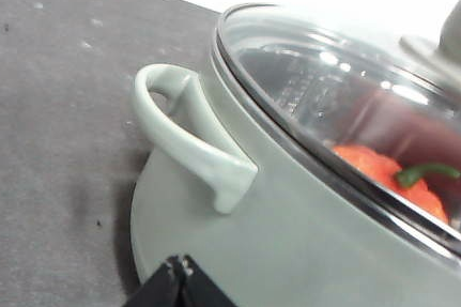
<question>In standard image coordinates, is the x value of the lid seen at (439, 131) less than half the image width? Return JSON.</question>
<answer>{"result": "no"}</answer>
<question>After a vertical flip (top swapped with bottom), which half of the image would the lid be in, left or right? Return JSON.</question>
<answer>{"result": "right"}</answer>
